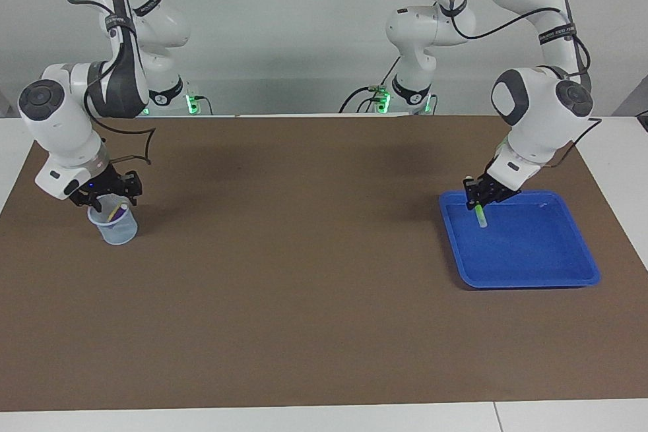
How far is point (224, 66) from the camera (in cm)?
184.1
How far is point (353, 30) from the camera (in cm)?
171.6
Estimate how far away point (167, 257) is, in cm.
96.5
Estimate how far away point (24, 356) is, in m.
0.829
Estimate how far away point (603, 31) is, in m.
1.772
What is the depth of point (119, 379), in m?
0.807
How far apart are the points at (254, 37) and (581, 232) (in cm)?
136.6
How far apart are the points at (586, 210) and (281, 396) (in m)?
0.916
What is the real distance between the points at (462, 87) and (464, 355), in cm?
152.1
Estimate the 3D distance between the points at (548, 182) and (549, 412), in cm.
60.3
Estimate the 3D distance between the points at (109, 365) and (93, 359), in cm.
3.7
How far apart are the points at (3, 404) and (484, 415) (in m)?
0.921
